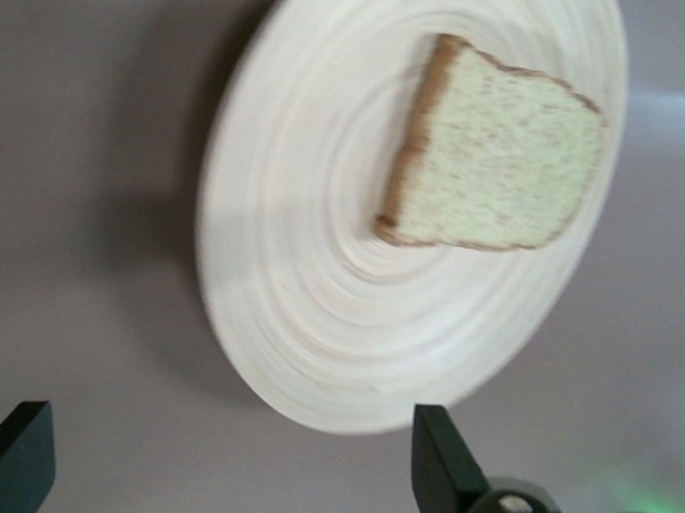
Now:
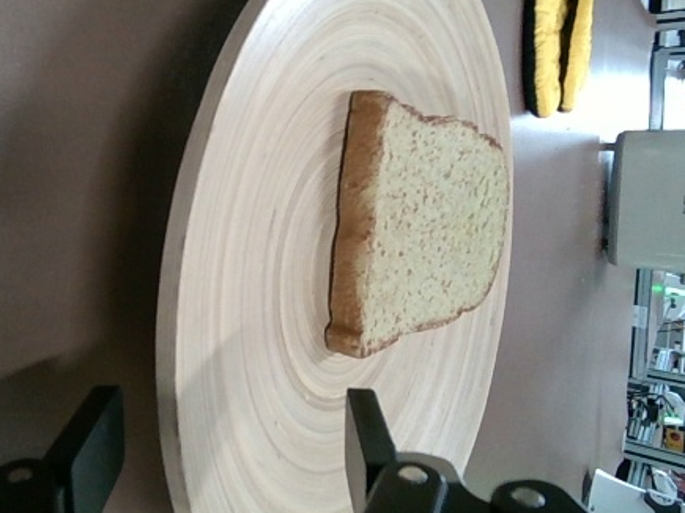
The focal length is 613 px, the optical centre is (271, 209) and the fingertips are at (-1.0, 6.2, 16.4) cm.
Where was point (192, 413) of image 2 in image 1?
[226, 237]
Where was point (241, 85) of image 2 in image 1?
[307, 9]
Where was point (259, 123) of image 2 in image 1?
[326, 41]
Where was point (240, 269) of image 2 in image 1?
[293, 148]
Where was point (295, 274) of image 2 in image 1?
[352, 167]
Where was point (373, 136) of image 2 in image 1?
[442, 72]
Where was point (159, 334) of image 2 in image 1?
[204, 172]
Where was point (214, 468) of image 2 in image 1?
[241, 280]
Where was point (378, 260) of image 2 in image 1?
[426, 174]
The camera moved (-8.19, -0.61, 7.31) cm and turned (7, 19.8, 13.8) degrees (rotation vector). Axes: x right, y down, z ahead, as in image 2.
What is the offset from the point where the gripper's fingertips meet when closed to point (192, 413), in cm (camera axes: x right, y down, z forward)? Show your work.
Same point in image 1: (226, 237)
Lens distortion: small
Without the rotation = (226, 237) rotated by (-7, -19.8, -13.8) degrees = (17, 357)
Disparity in x = 17 - 192 = -175 px
Pixels from centre = 17 - 271 = -254 px
Depth = (focal length * move right - pixels from centre * move ahead) / disparity = (613 * (-8.19) - (-254) * 7.31) / (-175) = (-5020.47 - (-1856.74)) / (-175) = -3163.73 / (-175) = 18.1 cm
Right of the camera = (x - centre x) * depth / focal length = (192 - 271) * 18.1 / 613 = -2.3 cm
Down from the camera = (y - centre y) * depth / focal length = (413 - 209) * 18.1 / 613 = 6.0 cm
From the fingertips = (right, down, depth) - fingertips = (-2.3, 6.0, 18.1) - (-1.0, 6.2, 16.4) = (-1.3, -0.2, 1.7) cm
Would closing now pinch that exact spot? no
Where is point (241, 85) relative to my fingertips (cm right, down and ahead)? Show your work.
Same point in image 1: (307, 9)
Lens distortion: small
Without the rotation = (307, 9) rotated by (-7, -19.8, -13.8) degrees = (52, 104)
Disparity in x = 52 - 241 = -189 px
Pixels from centre = 52 - 271 = -219 px
Depth = (focal length * move right - pixels from centre * move ahead) / disparity = (613 * (-8.19) - (-219) * 7.31) / (-189) = (-5020.47 - (-1600.89)) / (-189) = -3419.58 / (-189) = 18.1 cm
Right of the camera = (x - centre x) * depth / focal length = (241 - 271) * 18.1 / 613 = -0.9 cm
Down from the camera = (y - centre y) * depth / focal length = (85 - 209) * 18.1 / 613 = -3.7 cm
From the fingertips = (right, down, depth) - fingertips = (-0.9, -3.7, 18.1) - (-1.0, 6.2, 16.4) = (0.1, -9.9, 1.7) cm
Would closing now pinch that exact spot? no
